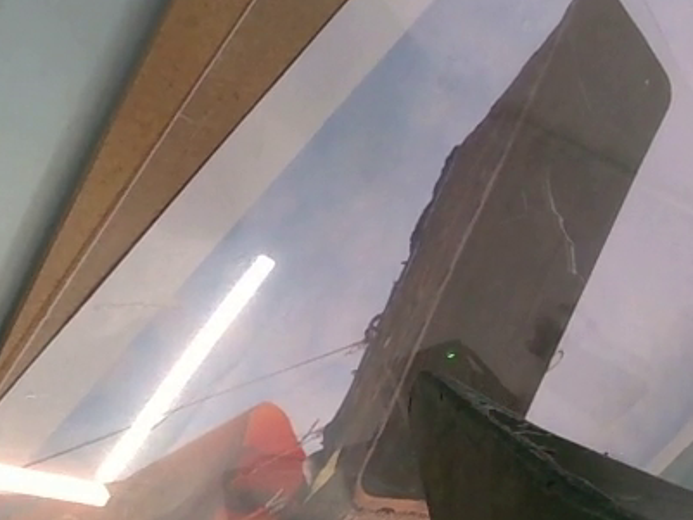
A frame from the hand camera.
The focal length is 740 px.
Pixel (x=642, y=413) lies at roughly 32.6 centimetres from the camera.
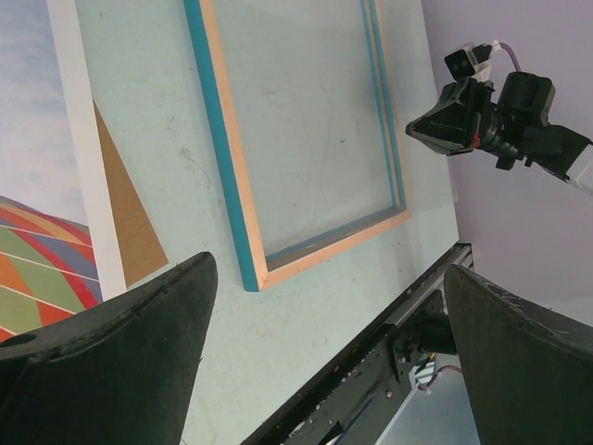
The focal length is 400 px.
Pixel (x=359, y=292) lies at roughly 53.4 centimetres from the camera.
